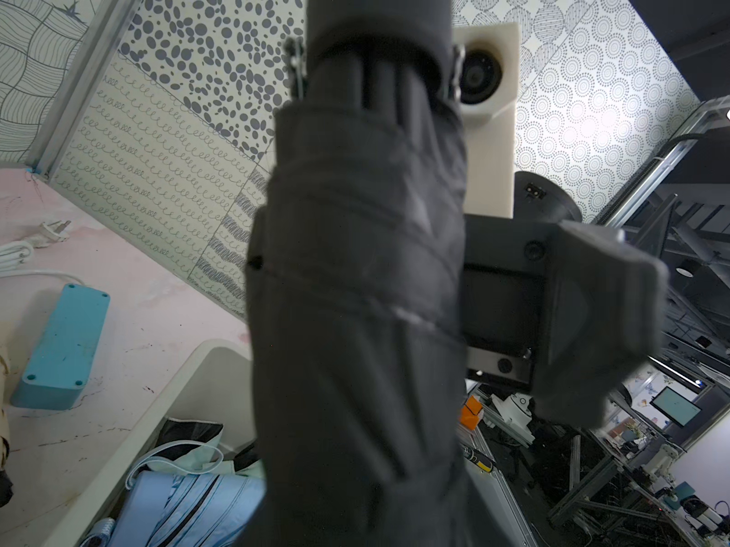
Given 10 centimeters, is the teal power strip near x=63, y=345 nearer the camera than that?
No
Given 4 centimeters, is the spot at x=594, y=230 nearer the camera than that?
No
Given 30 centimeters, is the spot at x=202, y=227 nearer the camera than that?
No
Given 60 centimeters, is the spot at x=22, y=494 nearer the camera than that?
Yes
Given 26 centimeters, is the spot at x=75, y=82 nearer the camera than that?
No
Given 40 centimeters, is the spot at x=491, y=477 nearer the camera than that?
No
